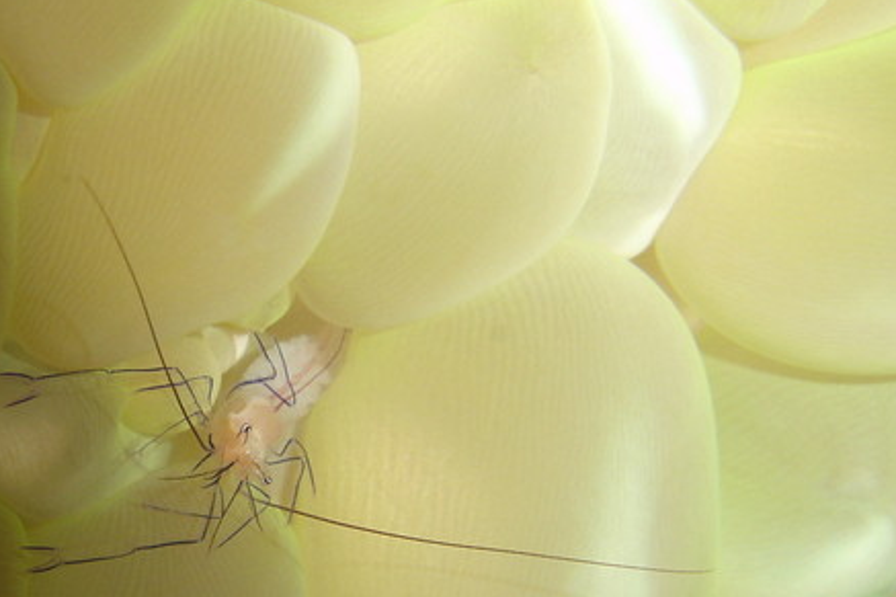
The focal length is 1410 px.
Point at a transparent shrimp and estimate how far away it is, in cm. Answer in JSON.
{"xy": [247, 435], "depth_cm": 7.2}
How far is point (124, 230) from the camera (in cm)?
5.6
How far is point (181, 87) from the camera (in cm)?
5.7
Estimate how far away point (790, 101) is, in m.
0.065
